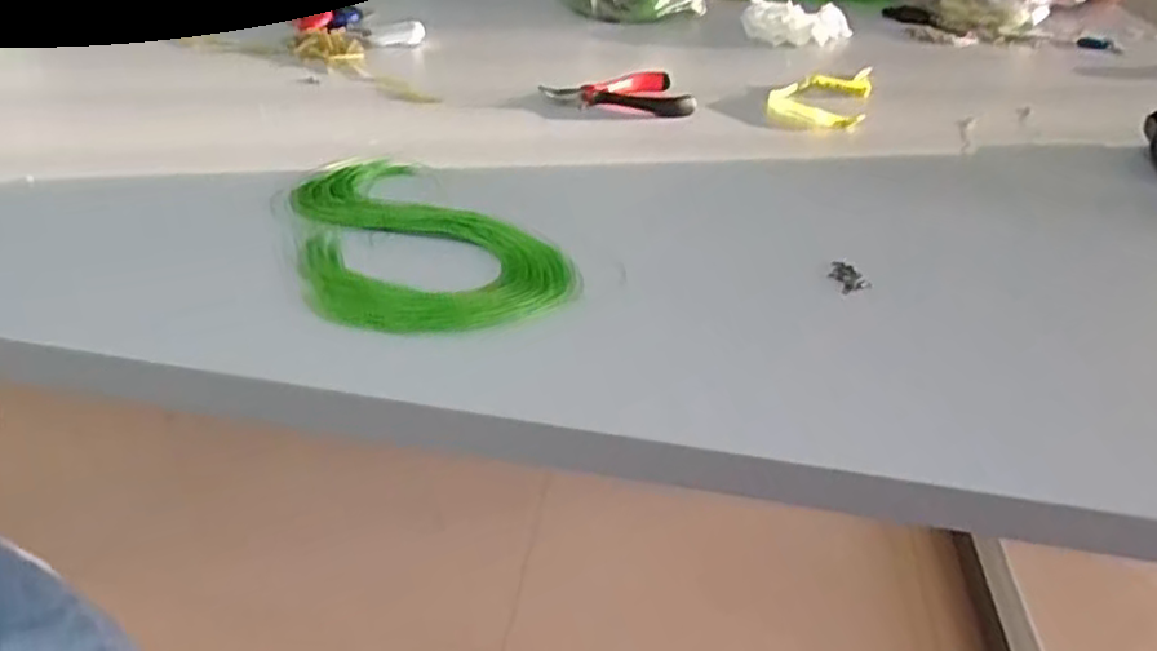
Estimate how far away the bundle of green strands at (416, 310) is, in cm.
47.2
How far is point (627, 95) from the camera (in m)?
0.695
